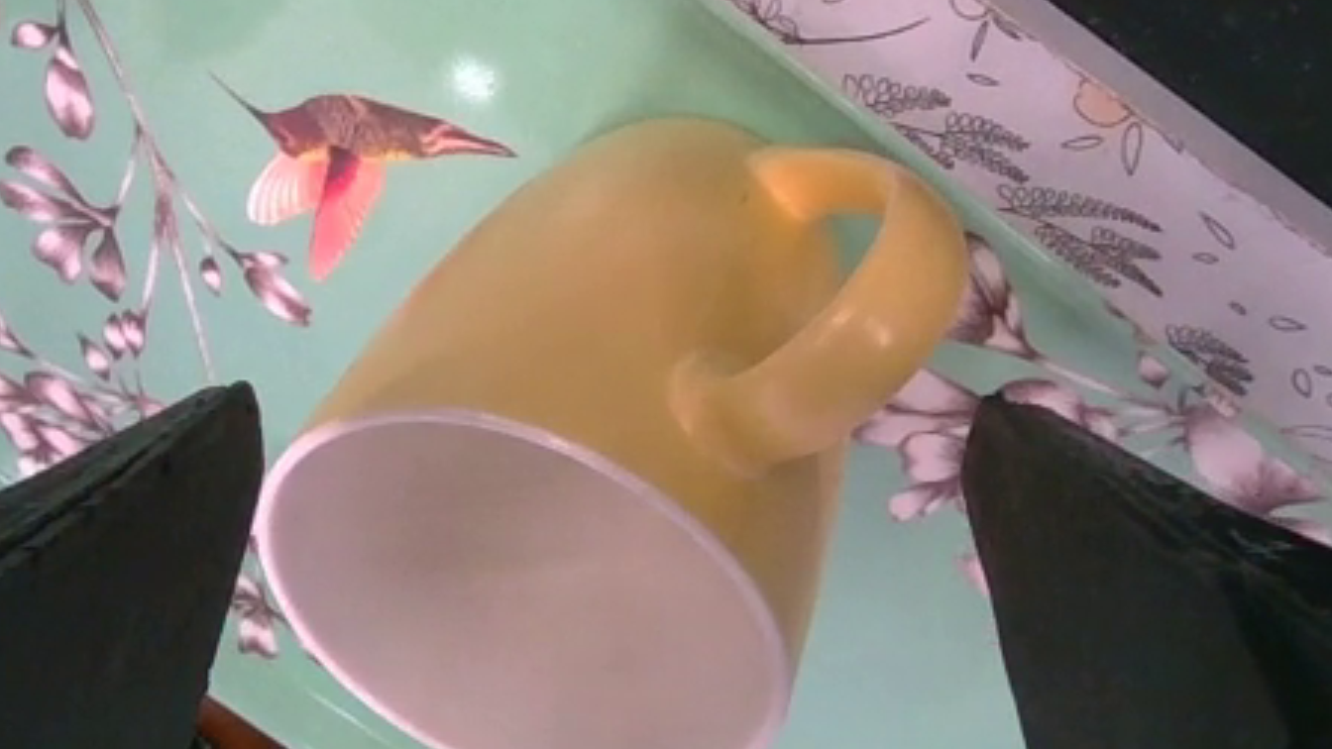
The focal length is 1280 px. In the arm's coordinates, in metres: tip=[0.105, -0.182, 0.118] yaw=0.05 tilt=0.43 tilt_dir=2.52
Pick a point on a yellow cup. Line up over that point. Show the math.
Yellow cup: pixel (682, 396)
Where the gripper would land: (813, 69)
Offset right in the picture ~ 0.004 m
Offset up in the picture ~ -0.007 m
Picture right, in the arm's axes = (cos(yaw), sin(yaw)) = (cos(0.05), sin(0.05)) = (0.999, 0.050)
Picture up, in the arm's axes = (-sin(yaw), cos(yaw)) = (-0.050, 0.999)
Move = offset right * picture right + offset up * picture up = 0.004 * (0.999, 0.050) + (-0.007) * (-0.050, 0.999) = (0.004, -0.007) m
New position = tip + move = (0.105, -0.182) + (0.004, -0.007) = (0.109, -0.189) m
Length of the move = sqrt(0.004**2 + (-0.007)**2) = 0.008 m
Already lined up (within 0.02 m)? 0.008 < 0.02, so yes
